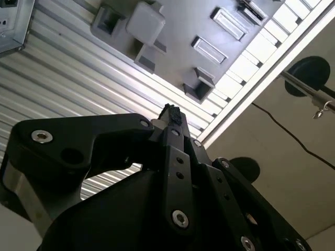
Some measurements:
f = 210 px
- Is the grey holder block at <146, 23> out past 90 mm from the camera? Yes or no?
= Yes.
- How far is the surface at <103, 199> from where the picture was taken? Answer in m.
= 0.064
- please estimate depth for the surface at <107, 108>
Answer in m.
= 0.389
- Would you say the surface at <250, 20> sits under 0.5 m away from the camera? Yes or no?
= Yes.
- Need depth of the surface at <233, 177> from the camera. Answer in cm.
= 10.5
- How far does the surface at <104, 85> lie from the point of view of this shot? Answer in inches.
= 14.4
